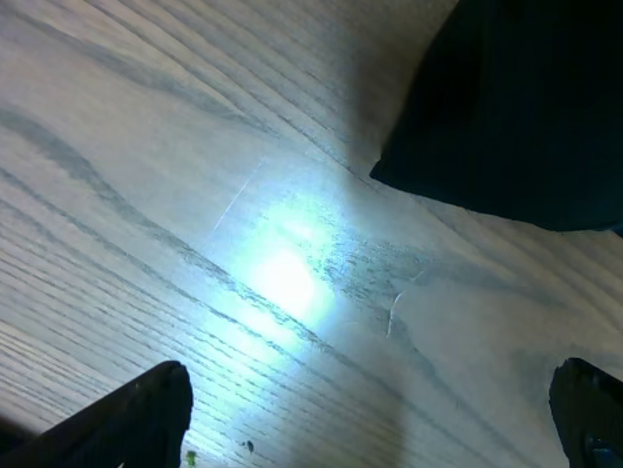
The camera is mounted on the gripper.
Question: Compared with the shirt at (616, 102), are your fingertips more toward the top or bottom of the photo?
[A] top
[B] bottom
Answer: [B] bottom

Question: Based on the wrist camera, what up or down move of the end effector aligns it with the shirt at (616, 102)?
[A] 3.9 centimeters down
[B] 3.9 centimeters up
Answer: [B] 3.9 centimeters up

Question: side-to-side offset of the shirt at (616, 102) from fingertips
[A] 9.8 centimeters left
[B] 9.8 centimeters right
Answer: [B] 9.8 centimeters right

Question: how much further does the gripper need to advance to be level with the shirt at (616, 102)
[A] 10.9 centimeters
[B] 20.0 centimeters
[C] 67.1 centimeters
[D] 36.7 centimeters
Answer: [A] 10.9 centimeters

